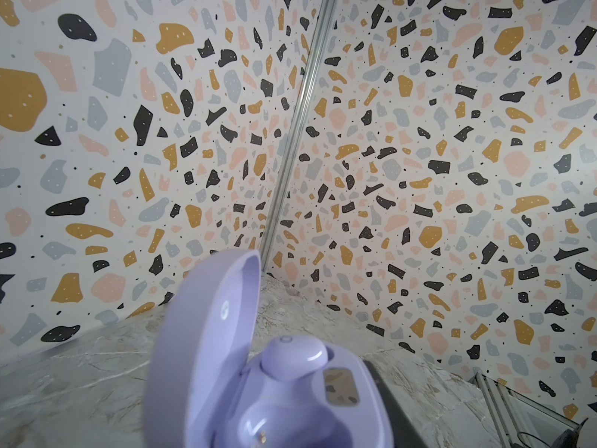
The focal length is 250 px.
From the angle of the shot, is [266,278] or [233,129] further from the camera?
[266,278]

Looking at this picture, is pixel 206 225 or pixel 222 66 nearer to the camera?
pixel 222 66

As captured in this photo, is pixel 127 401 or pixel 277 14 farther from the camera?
pixel 277 14

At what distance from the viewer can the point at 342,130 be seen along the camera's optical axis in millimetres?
803

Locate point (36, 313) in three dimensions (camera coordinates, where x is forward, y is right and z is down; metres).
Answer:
(0.377, -0.392, 0.125)

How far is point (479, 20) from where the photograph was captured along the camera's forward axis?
2.170 feet

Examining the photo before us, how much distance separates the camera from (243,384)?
75 millimetres

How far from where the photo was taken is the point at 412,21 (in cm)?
71.8

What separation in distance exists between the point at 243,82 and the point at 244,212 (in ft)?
1.05

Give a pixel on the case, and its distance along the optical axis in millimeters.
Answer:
(268, 387), 77 millimeters

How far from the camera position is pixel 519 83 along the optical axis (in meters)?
0.63

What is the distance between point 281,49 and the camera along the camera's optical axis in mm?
670

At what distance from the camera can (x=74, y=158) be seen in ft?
1.19

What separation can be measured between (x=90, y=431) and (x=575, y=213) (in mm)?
1001

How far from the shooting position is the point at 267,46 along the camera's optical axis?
0.63 m

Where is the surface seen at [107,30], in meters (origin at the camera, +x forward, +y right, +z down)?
(0.354, -0.255, -0.242)

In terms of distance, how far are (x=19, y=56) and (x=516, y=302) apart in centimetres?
101.9

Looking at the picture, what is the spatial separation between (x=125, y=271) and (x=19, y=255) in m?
0.15
